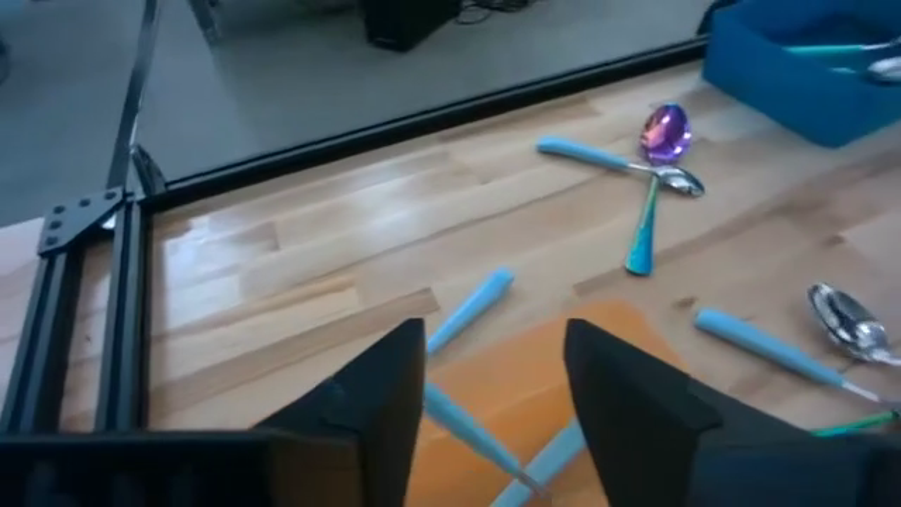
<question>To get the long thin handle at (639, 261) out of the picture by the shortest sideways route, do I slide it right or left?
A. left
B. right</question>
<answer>B. right</answer>
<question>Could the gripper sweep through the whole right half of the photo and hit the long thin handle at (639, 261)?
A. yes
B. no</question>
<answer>A. yes</answer>
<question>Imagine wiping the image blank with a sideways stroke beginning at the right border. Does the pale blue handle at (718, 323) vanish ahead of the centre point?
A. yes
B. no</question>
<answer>A. yes</answer>
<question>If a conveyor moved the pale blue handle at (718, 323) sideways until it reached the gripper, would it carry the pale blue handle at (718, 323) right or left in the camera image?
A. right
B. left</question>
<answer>B. left</answer>
